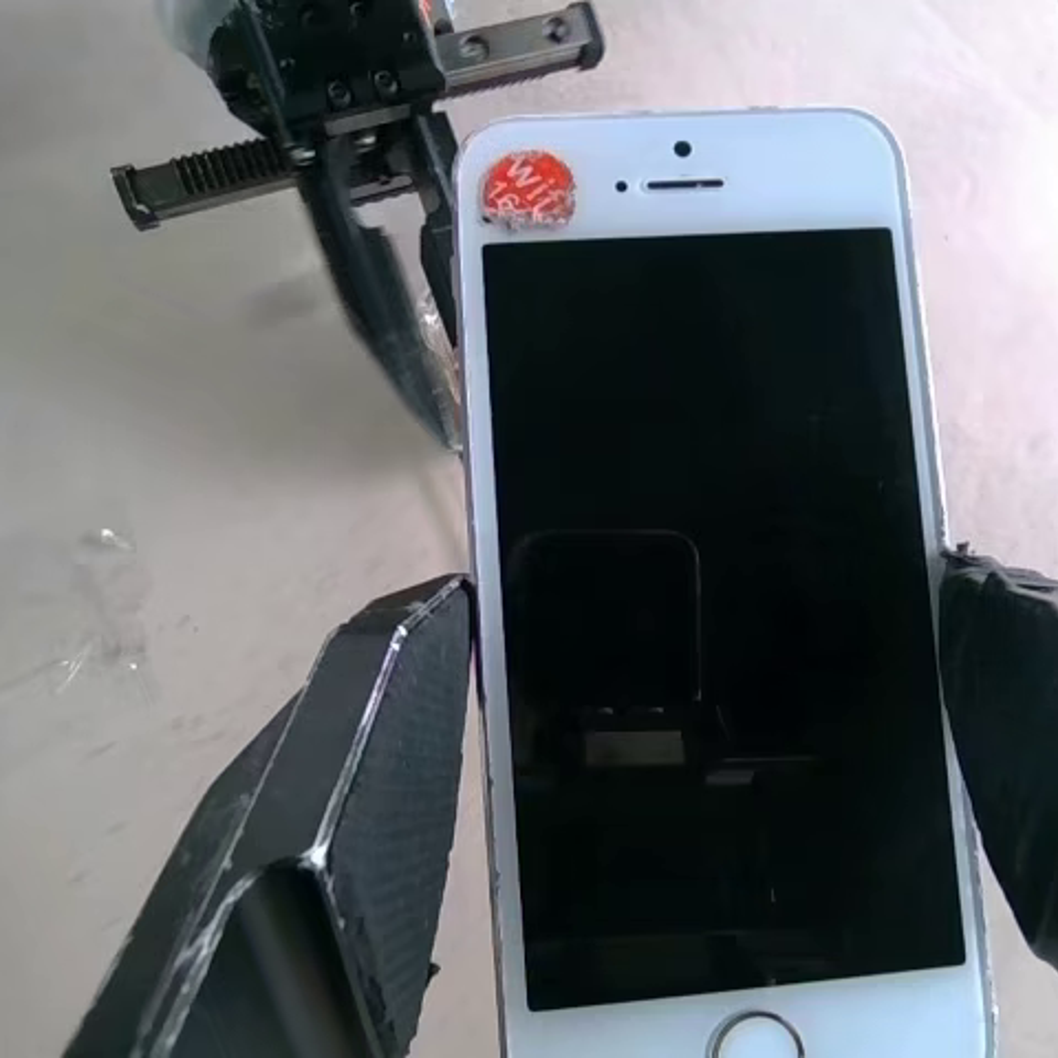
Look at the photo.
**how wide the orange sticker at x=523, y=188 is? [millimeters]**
About 12 mm.

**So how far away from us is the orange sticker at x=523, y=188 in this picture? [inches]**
I'd estimate 4.3 in.

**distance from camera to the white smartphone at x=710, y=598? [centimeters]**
Around 9.9 cm.

